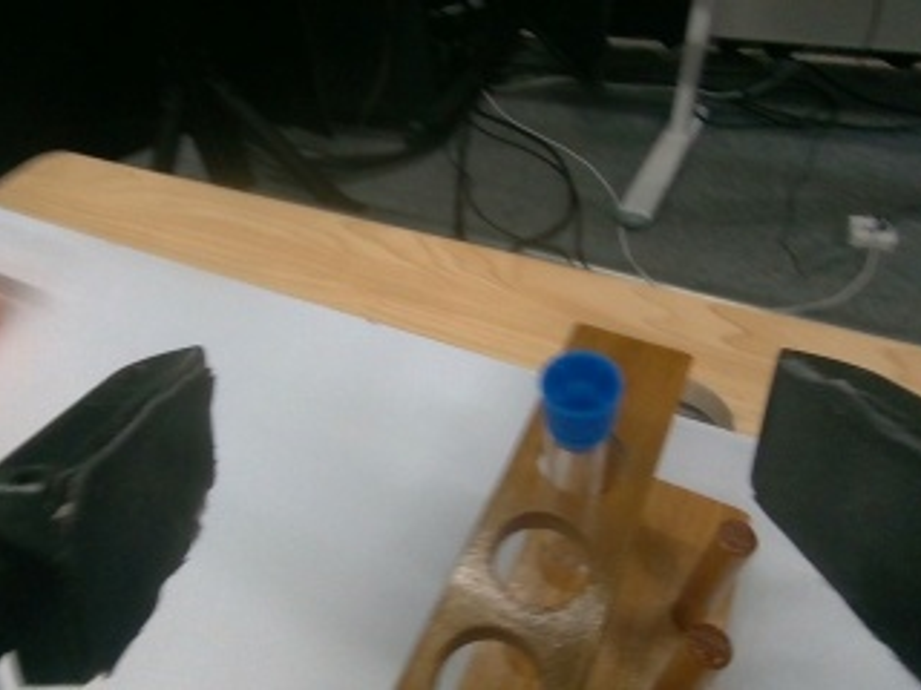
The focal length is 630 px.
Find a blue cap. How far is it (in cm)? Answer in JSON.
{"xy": [582, 380], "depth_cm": 12.9}
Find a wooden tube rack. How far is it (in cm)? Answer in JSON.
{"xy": [591, 633], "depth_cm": 13.3}
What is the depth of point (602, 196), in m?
1.423
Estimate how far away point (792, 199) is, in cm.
133.6
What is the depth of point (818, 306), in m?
1.137
